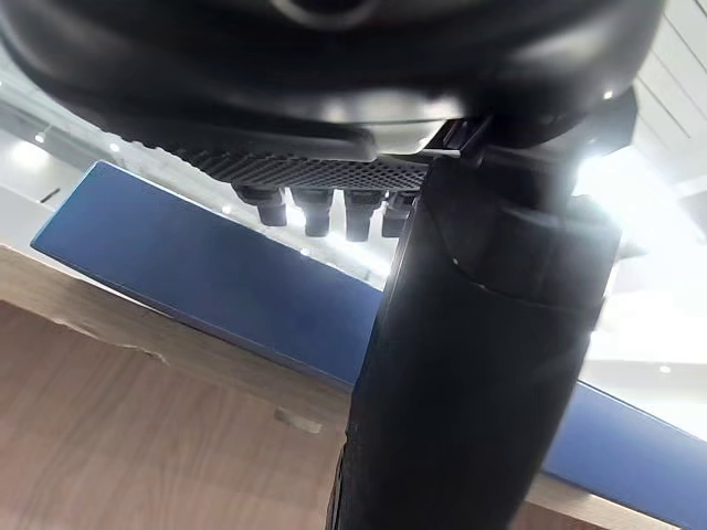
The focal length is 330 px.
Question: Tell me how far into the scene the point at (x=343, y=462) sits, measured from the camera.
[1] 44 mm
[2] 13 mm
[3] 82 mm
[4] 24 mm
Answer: [3]

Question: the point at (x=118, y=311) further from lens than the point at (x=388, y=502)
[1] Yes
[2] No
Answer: [1]

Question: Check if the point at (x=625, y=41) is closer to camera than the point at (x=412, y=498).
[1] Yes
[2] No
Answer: [1]

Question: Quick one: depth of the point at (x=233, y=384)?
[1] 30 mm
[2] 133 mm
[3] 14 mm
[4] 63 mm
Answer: [2]

